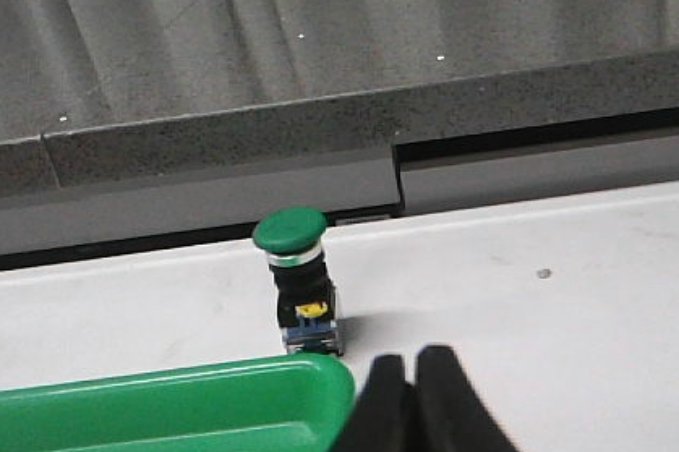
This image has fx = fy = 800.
### Advance the TCP 10 centimetres along its approach direction: would it remain short of the green cap at <292, 229>?
Yes

### Which side of the fingers is the green cap at <292, 229> on, and how far over? Tell me briefly.
About 6.2 centimetres left.

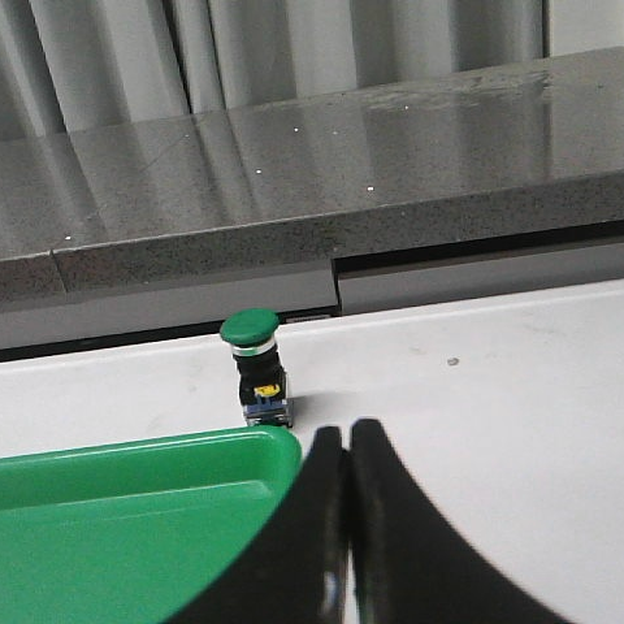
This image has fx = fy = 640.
### Advance the TCP 60 centimetres along its approach direction: would it remain short of the green cap at <248, 328>?
No

### Which side of the fingers is the green cap at <248, 328> on, and how far over? Tell me briefly.
About 6.4 centimetres left.

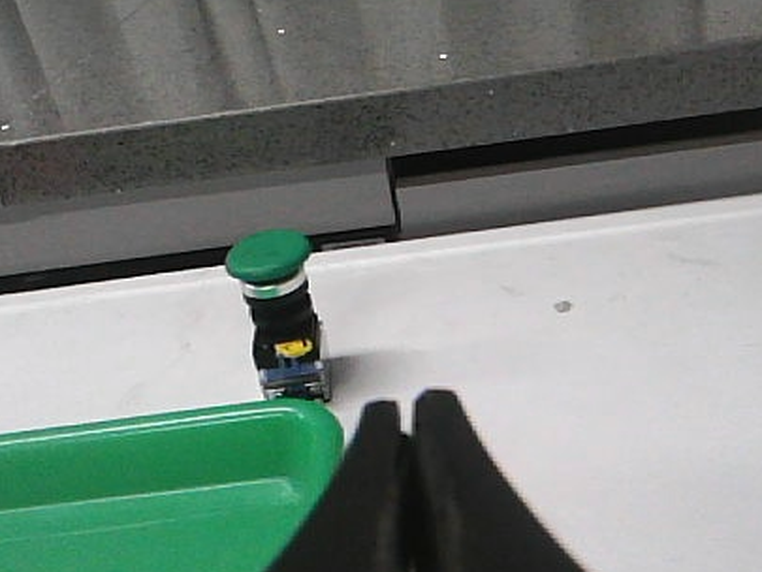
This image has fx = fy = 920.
### Advance the TCP 40 centimetres along its approach direction: would it remain short of the green cap at <269, 254>?
No

### Which side of the fingers is the green cap at <269, 254> on, and how far over? Tell me briefly.
About 6.3 centimetres left.

